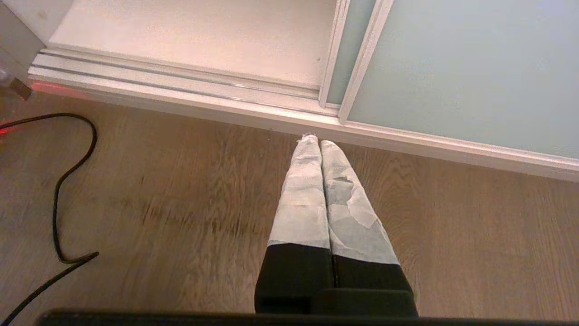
point (74, 163) further than 30 centimetres from cam yes
From point (557, 157), how far is point (429, 288)? [cm] No need to be exact. Tell me briefly. Around 48 centimetres, point to point.
I want to know how far point (211, 57) is from point (74, 163). [cm] No need to be exact. Tell me briefly. approx 45 centimetres
i need the depth for point (18, 235)
[cm] No need to be exact. Tell me briefly. Approximately 67 centimetres.
Under 50 centimetres from the camera, point (220, 33)? no
what is distance of point (429, 288) to the camera
[cm] No need to be exact. Tell me briefly. It's roughly 68 centimetres from the lens.
